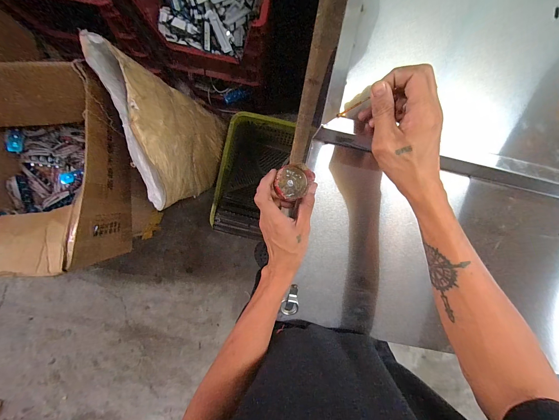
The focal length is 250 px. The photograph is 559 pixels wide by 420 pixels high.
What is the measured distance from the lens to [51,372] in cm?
118.7

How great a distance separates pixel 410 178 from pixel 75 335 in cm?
160.6

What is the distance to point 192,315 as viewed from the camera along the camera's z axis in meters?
1.277

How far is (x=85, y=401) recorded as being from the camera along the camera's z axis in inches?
48.50

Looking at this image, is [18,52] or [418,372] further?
[418,372]

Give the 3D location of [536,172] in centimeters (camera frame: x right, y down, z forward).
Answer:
(36.1, -5.3, 35.2)

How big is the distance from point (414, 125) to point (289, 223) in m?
0.192

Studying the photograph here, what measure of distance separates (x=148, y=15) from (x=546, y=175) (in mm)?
1042

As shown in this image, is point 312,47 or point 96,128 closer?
point 312,47

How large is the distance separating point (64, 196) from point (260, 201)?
0.979 metres

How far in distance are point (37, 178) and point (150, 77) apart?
0.607m

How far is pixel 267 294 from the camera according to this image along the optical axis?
1.198 ft

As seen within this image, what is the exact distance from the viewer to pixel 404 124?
26.6 centimetres

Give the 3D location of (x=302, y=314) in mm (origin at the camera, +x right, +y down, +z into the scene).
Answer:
(43, 193, 463)

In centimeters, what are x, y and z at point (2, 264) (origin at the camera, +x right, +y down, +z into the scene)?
(-75.5, 14.9, 68.2)

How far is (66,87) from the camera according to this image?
90.6 cm

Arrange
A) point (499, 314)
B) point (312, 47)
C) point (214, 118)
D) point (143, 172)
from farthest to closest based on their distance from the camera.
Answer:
point (214, 118) > point (143, 172) > point (312, 47) > point (499, 314)

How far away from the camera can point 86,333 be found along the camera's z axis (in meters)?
1.226

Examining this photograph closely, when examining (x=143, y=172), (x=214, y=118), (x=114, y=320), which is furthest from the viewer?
(x=114, y=320)

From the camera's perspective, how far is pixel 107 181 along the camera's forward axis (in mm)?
795

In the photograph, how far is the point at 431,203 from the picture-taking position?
11.00 inches

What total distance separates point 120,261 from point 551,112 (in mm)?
1512

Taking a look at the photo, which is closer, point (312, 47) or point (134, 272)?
point (312, 47)
